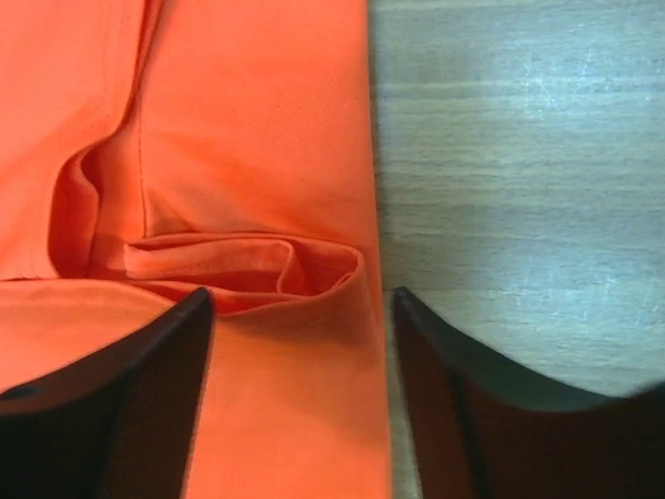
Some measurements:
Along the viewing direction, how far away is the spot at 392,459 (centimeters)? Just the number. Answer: 20.3
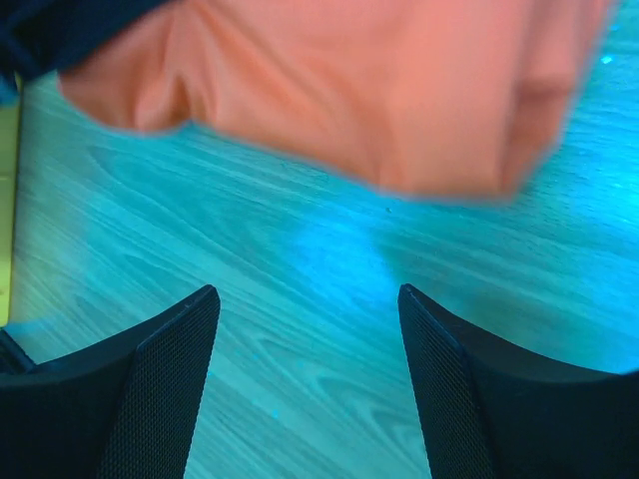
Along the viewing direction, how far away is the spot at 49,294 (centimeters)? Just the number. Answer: 38.1
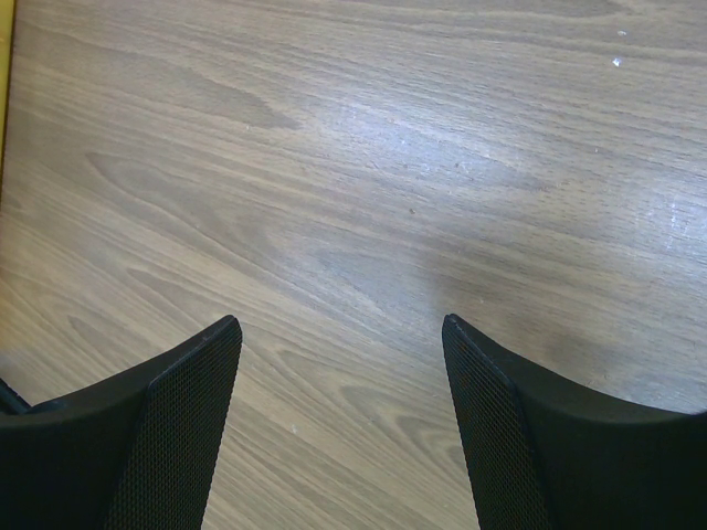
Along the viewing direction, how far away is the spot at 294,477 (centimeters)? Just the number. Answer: 26.5
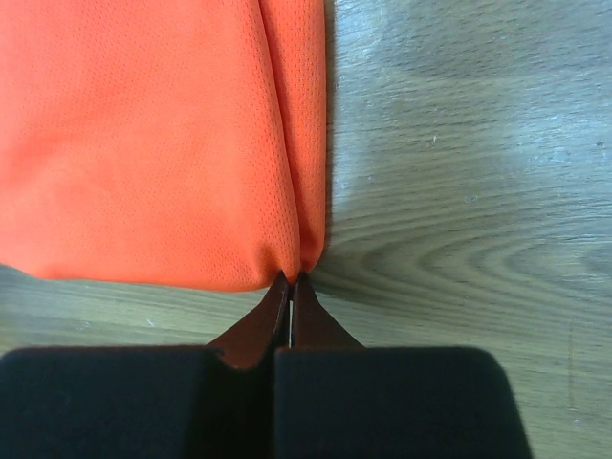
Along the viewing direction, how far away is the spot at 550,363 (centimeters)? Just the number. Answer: 12.8
